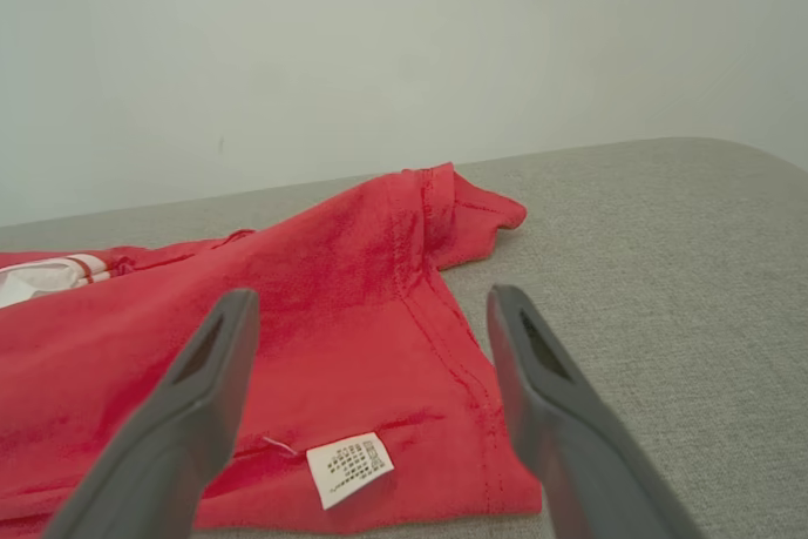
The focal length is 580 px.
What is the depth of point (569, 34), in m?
0.615
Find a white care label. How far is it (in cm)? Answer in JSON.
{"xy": [347, 464], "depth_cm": 19.7}
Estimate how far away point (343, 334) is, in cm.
27.6
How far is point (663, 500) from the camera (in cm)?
6.7
